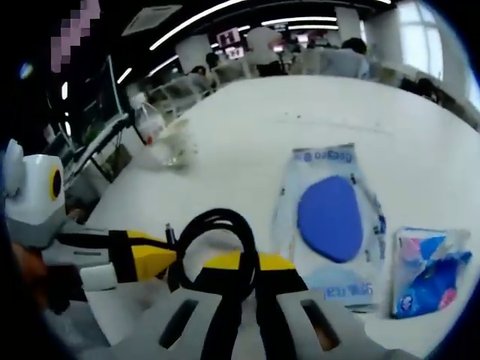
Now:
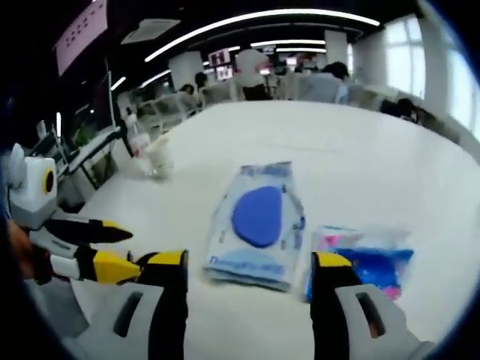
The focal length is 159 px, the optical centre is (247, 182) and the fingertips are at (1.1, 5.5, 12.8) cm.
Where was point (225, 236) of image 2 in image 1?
[294, 250]
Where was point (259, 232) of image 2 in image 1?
[338, 241]
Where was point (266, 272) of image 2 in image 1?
[356, 296]
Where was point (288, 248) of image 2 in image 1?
[373, 260]
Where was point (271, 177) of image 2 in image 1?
[333, 164]
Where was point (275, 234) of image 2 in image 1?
[357, 242]
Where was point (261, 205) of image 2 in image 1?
[331, 202]
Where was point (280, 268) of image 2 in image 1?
[368, 286]
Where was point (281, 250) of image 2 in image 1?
[367, 263]
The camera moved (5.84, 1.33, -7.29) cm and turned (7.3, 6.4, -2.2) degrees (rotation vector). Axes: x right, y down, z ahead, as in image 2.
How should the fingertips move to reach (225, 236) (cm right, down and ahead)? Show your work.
In image 1: (294, 250)
Lens distortion: too large to triangulate
Depth ≈ 20.9 cm
Right of the camera ≈ -3.1 cm
Down from the camera ≈ 7.4 cm
From the fingertips = (right, down, depth) − fingertips = (-3.1, 7.4, 20.9) − (1.1, 5.5, 12.8) = (-4.2, 1.9, 8.1) cm
Between the fingers? no
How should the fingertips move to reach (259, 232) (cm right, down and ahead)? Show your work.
In image 1: (338, 241)
Lens distortion: too large to triangulate
Depth ≈ 20.4 cm
Right of the camera ≈ 1.6 cm
Down from the camera ≈ 6.7 cm
From the fingertips = (right, down, depth) − fingertips = (1.6, 6.7, 20.4) − (1.1, 5.5, 12.8) = (0.5, 1.2, 7.6) cm
Between the fingers? no
